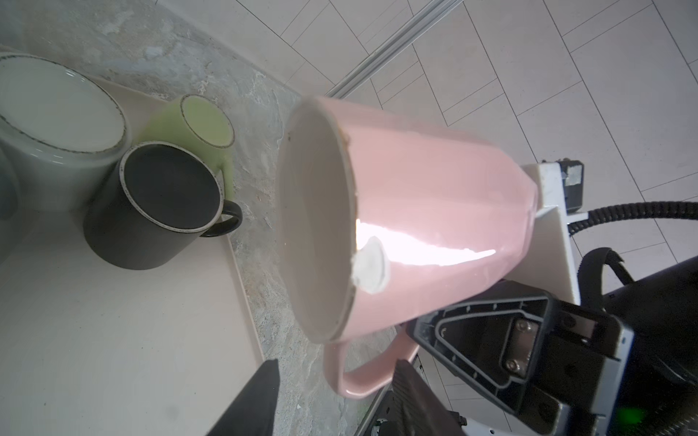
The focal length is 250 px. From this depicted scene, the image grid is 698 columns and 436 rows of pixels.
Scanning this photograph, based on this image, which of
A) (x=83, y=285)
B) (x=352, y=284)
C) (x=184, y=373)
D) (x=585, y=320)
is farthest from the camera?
(x=184, y=373)

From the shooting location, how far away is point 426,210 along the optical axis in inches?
2.82

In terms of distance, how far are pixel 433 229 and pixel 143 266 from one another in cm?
27.6

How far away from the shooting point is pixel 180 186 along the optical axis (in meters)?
0.20

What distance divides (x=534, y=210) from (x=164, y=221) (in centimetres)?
23.4

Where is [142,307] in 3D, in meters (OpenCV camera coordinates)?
(-0.202, 0.081, 0.223)

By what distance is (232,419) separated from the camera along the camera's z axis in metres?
0.06

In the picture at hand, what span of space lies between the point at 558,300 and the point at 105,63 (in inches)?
19.12

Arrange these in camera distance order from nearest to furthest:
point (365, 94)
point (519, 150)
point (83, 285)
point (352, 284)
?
1. point (352, 284)
2. point (83, 285)
3. point (519, 150)
4. point (365, 94)

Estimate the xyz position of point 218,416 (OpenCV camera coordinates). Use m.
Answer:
(-0.137, 0.195, 0.239)

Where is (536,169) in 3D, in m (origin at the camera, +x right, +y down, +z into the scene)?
(0.112, -0.027, 0.154)

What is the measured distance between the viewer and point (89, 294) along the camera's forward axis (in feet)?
0.65

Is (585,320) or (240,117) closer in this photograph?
(585,320)

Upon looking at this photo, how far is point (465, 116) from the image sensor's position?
0.65m

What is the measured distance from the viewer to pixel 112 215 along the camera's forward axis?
0.586ft

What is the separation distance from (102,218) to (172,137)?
8.6 centimetres

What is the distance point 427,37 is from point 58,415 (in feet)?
2.88

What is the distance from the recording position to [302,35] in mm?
581

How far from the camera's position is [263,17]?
0.51 m

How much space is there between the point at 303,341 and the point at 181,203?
0.27 metres

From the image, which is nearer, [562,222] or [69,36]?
[562,222]

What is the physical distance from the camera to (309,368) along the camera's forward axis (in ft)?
1.20
